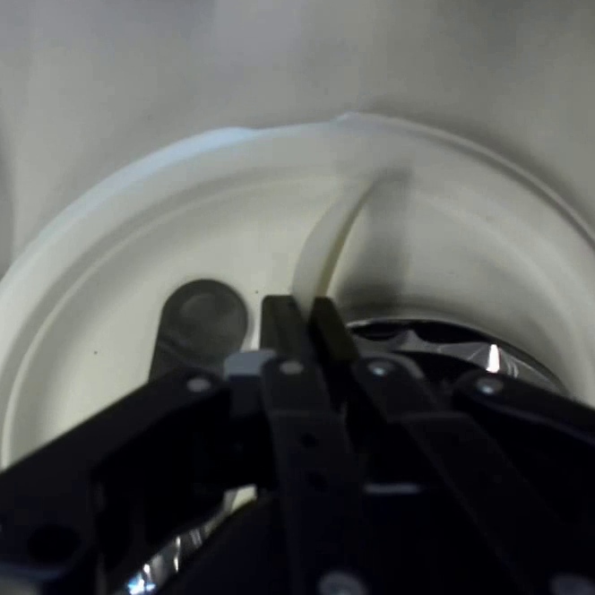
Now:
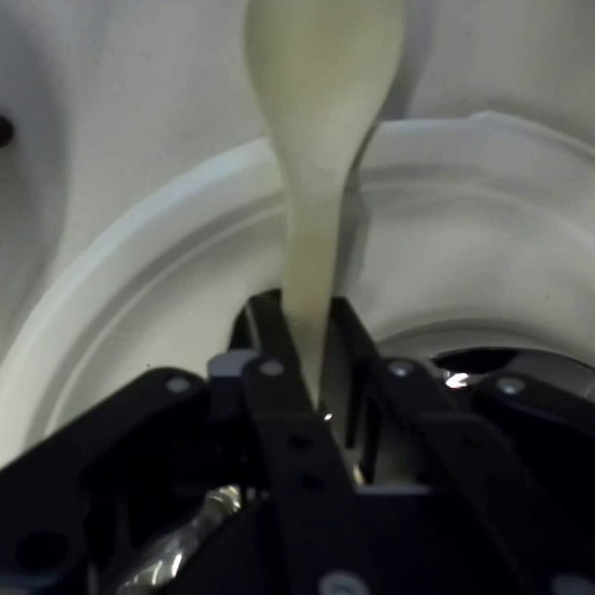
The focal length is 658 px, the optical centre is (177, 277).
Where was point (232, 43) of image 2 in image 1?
[136, 76]
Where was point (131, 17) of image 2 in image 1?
[50, 63]
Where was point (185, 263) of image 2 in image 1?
[111, 263]
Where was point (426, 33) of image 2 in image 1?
[306, 50]
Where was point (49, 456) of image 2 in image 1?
on the gripper
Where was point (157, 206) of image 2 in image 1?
[75, 216]
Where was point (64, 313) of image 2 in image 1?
[9, 309]
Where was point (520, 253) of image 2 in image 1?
[415, 234]
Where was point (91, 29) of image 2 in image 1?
[19, 76]
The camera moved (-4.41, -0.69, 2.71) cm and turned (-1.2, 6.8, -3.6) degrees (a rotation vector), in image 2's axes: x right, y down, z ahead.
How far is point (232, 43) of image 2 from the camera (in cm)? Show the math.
In image 1: (136, 76)
Lens distortion: small
Without the rotation = (136, 76) rotated by (1.2, -6.8, 3.6) degrees = (70, 53)
Parallax in x = 70 - 232 = -162 px
Pixels from centre = 70 - 177 = -107 px
Depth = (focal length × move right - pixels from centre × move ahead) / parallax = (658 × (-4.41) - (-107) × 2.71) / (-162) = (-2901.78 - (-289.97)) / (-162) = -2611.81 / (-162) = 16.1 cm
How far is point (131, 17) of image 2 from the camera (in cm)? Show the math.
In image 1: (50, 63)
Lens distortion: small
Without the rotation = (50, 63) rotated by (1.2, -6.8, 3.6) degrees = (-20, 31)
Parallax in x = -20 - 131 = -151 px
Pixels from centre = -20 - 177 = -197 px
Depth = (focal length × move right - pixels from centre × move ahead) / parallax = (658 × (-4.41) - (-197) × 2.71) / (-151) = (-2901.78 - (-533.87)) / (-151) = -2367.91 / (-151) = 15.7 cm
